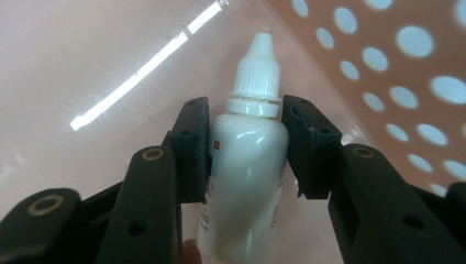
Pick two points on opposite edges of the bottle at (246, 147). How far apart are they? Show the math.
Actual size ≈ 3.0 cm
Opposite edges: (209, 143), (286, 152)
Size in pixels = √((286 - 209)² + (152 - 143)²) = 78 px
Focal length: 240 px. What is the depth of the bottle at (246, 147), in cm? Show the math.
Depth = focal length · actual size / size in pixels = 240 · 3.0 / 78 = 9.2 cm
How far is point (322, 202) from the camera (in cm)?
11.3
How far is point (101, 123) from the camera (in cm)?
11.2
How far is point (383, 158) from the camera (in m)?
0.07
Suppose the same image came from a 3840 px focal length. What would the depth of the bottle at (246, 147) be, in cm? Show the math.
Depth = focal length · actual size / size in pixels = 3840 · 3.0 / 78 = 147.7 cm
